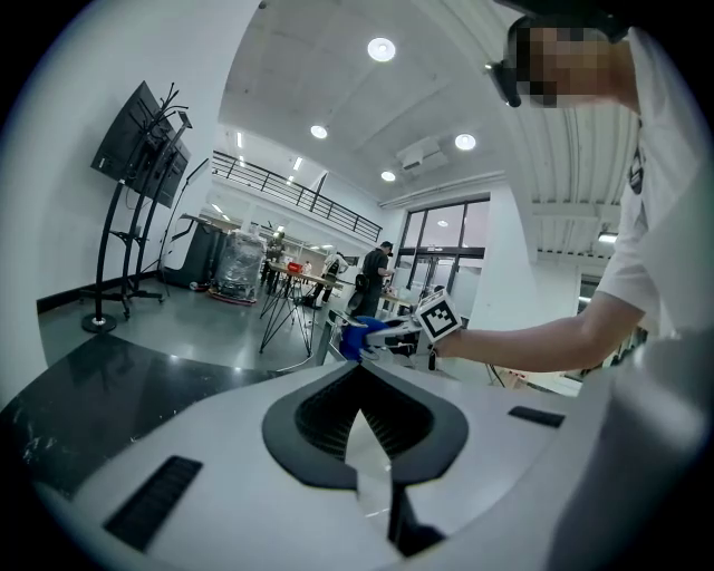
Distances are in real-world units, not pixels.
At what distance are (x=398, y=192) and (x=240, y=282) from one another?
6791 millimetres

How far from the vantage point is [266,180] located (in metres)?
4.804

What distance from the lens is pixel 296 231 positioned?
241.32 inches

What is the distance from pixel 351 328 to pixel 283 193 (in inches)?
262.19

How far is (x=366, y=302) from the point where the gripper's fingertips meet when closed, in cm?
250.4

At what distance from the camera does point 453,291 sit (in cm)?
475.5

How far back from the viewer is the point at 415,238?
6.382 metres

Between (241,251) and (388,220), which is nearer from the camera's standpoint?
(241,251)

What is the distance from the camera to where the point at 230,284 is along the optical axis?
213.3 centimetres

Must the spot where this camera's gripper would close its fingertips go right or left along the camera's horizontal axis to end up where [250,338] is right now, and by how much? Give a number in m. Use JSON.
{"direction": "left", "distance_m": 1.042}

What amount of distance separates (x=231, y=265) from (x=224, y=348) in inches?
56.36

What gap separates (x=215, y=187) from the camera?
391.2cm

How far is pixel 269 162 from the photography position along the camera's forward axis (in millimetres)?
5766

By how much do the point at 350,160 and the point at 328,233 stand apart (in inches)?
120.94

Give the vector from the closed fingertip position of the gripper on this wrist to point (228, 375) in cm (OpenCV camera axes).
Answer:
(-25.7, 12.6, 14.5)

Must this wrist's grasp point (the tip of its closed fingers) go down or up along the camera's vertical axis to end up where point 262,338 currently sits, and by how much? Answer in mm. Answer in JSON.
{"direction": "down", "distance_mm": 513}

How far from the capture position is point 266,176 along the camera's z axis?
15.732ft

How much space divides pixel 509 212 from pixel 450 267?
2.367 m

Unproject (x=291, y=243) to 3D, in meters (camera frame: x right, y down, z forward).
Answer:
(-2.507, -1.502, 6.155)

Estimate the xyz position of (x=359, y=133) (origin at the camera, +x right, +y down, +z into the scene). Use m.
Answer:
(0.087, -4.842, 4.405)

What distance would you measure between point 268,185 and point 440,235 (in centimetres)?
639.1

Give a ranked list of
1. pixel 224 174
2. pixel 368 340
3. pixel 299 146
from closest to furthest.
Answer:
1. pixel 368 340
2. pixel 224 174
3. pixel 299 146

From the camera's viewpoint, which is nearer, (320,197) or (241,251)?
(241,251)

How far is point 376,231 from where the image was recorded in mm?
7510

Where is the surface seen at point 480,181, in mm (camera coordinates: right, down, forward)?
(3747, -3098, 4009)

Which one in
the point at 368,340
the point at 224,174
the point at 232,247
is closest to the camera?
the point at 368,340
